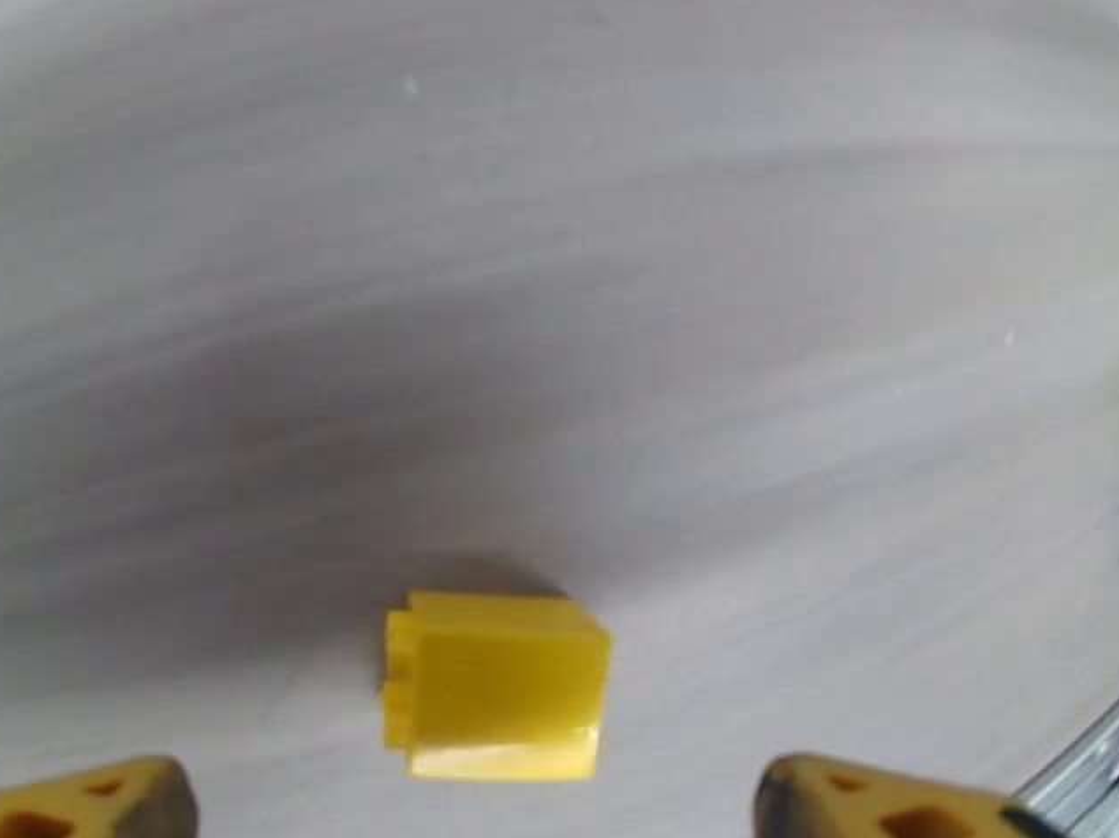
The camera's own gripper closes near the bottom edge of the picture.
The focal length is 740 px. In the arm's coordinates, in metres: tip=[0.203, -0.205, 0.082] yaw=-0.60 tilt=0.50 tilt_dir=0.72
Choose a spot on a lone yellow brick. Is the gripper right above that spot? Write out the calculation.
Lone yellow brick: pixel (497, 687)
Spot straight below the gripper: (442, 704)
Gap right in the picture ≈ 0.011 m
Gap up in the picture ≈ 0.004 m
Picture right, in the arm's axes = (cos(yaw), sin(yaw)) = (cos(-0.60), sin(-0.60)) = (0.825, -0.565)
Picture up, in the arm's axes = (-sin(yaw), cos(yaw)) = (0.565, 0.825)
Move = gap right · picture right + gap up · picture up = 0.011 · (0.825, -0.565) + 0.004 · (0.565, 0.825) = (0.011, -0.003) m
Target = tip + move = (0.203, -0.205) + (0.011, -0.003) = (0.214, -0.208) m
Length of the move = √(0.011² + (-0.003)²) = 0.011 m
Lined up (within 0.02 m)? 0.011 < 0.02, so yes
